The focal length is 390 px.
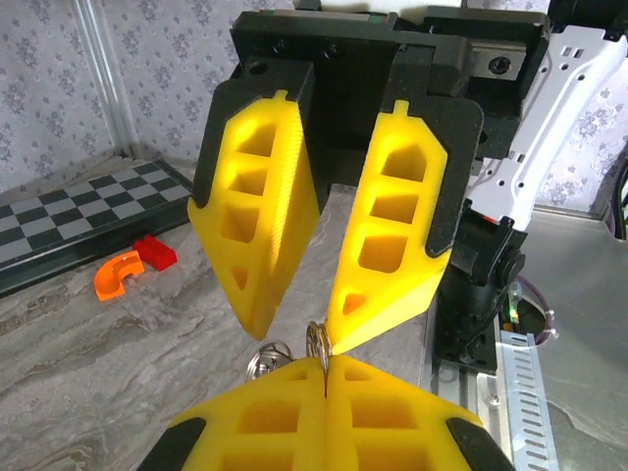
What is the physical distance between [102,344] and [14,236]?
243 millimetres

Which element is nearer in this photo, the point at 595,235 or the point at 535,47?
the point at 535,47

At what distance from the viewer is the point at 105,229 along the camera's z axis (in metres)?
0.565

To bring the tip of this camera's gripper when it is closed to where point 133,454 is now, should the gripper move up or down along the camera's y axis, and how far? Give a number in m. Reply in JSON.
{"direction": "down", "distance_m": 0.166}

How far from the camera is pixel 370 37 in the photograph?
0.349 feet

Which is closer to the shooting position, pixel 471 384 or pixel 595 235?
pixel 471 384

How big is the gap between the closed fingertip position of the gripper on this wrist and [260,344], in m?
0.377

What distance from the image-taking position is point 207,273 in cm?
54.9

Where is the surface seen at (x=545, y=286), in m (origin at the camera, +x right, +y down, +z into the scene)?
(0.321, 0.070, 0.541)

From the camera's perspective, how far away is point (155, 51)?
77.4cm

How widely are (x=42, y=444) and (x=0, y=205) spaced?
433 millimetres

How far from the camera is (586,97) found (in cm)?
35.4

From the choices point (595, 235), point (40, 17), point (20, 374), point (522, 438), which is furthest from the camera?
point (40, 17)

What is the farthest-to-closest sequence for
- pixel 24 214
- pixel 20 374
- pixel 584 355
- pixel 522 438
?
pixel 24 214 > pixel 584 355 > pixel 20 374 > pixel 522 438

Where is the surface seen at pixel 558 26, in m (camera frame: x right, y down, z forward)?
(0.223, -0.195, 0.354)

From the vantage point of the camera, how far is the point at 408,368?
0.429m

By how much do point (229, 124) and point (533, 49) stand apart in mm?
87

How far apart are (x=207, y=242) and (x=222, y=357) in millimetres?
369

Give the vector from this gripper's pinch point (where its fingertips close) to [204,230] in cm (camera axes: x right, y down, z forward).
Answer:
(-3.2, -3.7, 1.2)

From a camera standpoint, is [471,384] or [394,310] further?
[471,384]

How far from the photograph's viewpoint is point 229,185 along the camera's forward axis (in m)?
0.108

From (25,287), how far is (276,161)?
1.876ft

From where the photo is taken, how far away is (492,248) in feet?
1.275

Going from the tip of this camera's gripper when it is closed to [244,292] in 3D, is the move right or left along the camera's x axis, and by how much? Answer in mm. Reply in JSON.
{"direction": "left", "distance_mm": 20}

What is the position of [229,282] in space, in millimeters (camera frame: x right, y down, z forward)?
(-23, 12, 101)

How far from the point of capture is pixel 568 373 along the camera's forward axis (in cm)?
42.7

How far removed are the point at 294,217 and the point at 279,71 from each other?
43 millimetres
